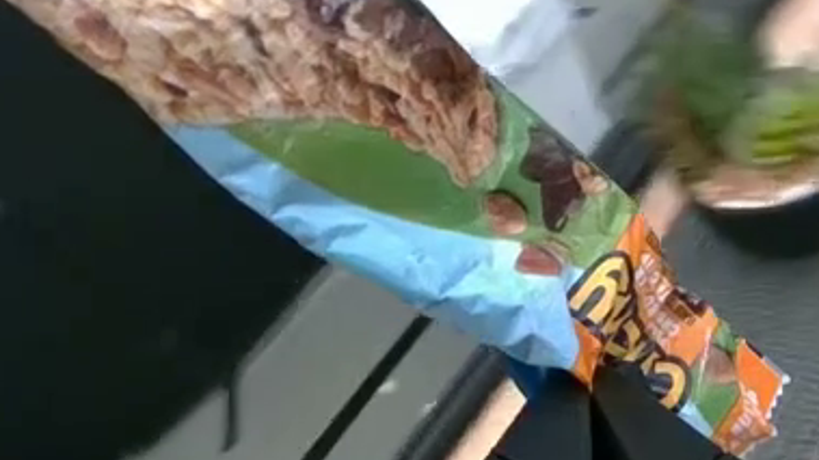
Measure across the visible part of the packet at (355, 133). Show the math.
Real span ~ 3.6 cm
Edges: (276, 226), (445, 31)
Span in the image = sqrt((445 - 276)**2 + (226 - 31)**2) = 258 px
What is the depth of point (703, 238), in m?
0.410
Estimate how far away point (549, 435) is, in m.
0.079
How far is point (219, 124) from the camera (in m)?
0.087
